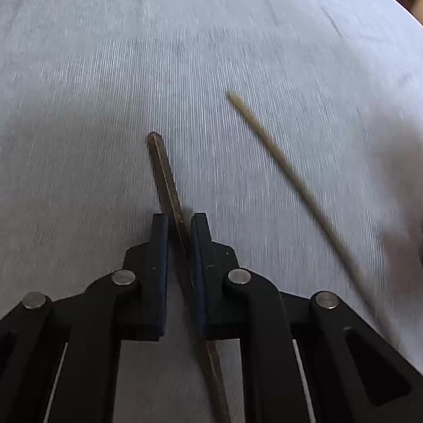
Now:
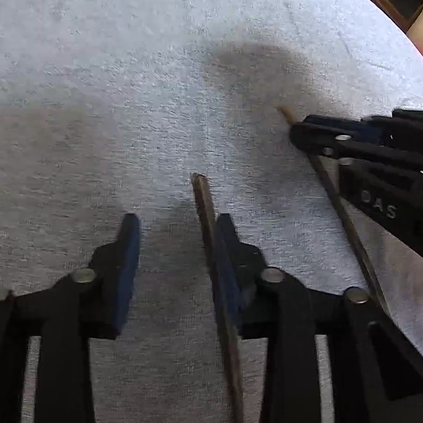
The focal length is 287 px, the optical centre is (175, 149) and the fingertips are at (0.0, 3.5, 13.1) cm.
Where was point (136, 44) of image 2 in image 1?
[81, 46]
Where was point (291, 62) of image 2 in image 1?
[261, 44]
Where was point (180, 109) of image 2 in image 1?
[121, 109]
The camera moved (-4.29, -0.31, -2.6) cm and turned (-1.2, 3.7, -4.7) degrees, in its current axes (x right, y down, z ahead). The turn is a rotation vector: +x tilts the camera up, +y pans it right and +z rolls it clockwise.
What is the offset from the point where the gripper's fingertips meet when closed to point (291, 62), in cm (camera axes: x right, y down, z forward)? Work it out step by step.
In image 1: (261, 44)
Lens distortion: too large to triangulate
Depth ~ 23.2 cm
Right of the camera ~ 10.3 cm
Down from the camera ~ -7.8 cm
Offset = (right, down, depth) - fingertips = (10.3, -7.8, 23.2) - (0.0, 3.5, 13.1) = (10.3, -11.3, 10.1) cm
Is that point where the fingertips would close? no
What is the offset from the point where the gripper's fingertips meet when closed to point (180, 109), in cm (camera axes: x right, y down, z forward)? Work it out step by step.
In image 1: (121, 109)
Lens distortion: small
With the camera's turn undone = (121, 109) rotated by (1.2, -3.7, 4.7) degrees = (105, 97)
Parallax in x = 105 - 180 = -75 px
Pixels from centre = 105 - 175 = -70 px
Depth = (focal length * move right - pixels from centre * move ahead) / parallax = (287 * (-4.29) - (-70) * (-2.6)) / (-75) = (-1231.23 - 182) / (-75) = -1413.23 / (-75) = 18.8 cm
Right of the camera = (x - centre x) * depth / focal length = (180 - 175) * 18.8 / 287 = 0.3 cm
Down from the camera = (y - centre y) * depth / focal length = (109 - 149) * 18.8 / 287 = -2.6 cm
Offset = (right, down, depth) - fingertips = (0.3, -2.6, 18.8) - (0.0, 3.5, 13.1) = (0.3, -6.1, 5.7) cm
Is that point where the fingertips would close? no
